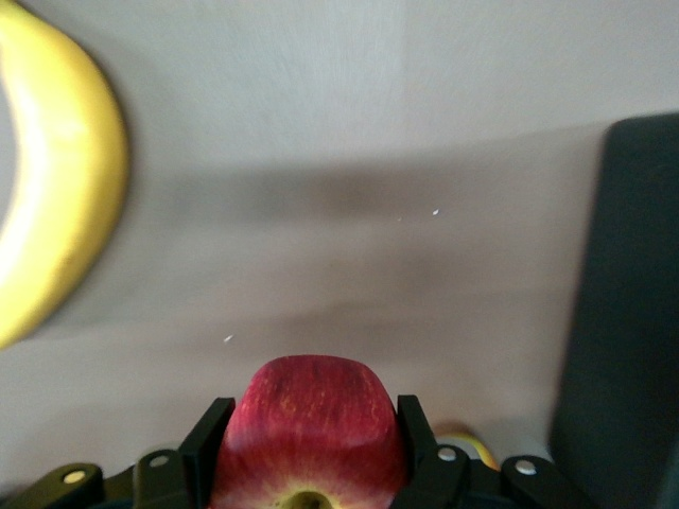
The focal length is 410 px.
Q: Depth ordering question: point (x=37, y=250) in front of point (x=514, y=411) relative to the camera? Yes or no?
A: yes
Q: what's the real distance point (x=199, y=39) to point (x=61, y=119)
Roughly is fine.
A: about 0.07 meters
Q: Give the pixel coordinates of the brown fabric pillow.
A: brown fabric pillow not found
